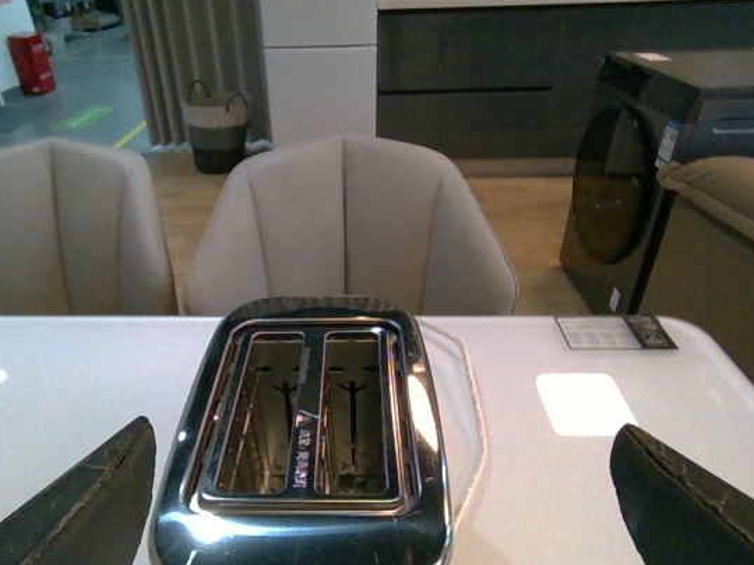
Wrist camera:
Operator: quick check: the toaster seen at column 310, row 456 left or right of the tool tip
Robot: left
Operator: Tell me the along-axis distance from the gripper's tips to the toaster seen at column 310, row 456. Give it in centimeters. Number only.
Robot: 14.9
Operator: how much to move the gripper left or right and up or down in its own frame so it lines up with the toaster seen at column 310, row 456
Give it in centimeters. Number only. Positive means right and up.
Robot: [-2.3, -15.0]
